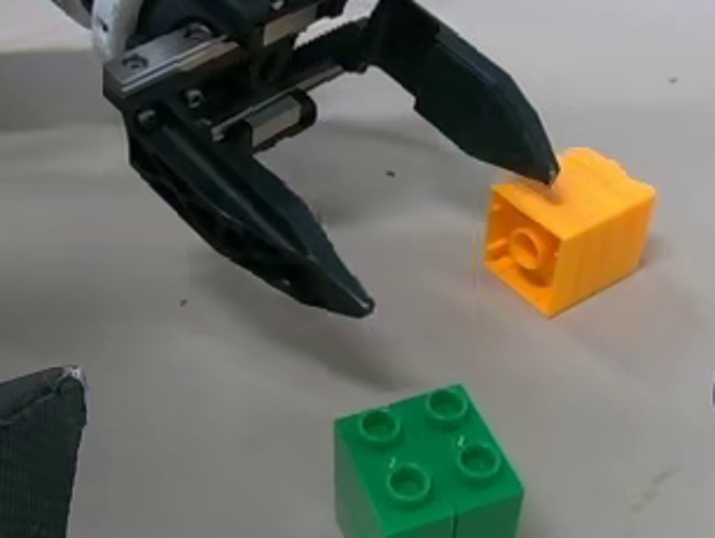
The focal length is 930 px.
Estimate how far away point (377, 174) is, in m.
0.33
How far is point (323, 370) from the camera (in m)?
0.26
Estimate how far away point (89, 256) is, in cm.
29.9
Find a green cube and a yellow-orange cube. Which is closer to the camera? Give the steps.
Green cube: at (428, 485), depth ≈ 18.7 cm
Yellow-orange cube: at (564, 239), depth ≈ 25.5 cm
Depths: 18.7 < 25.5
Answer: green cube
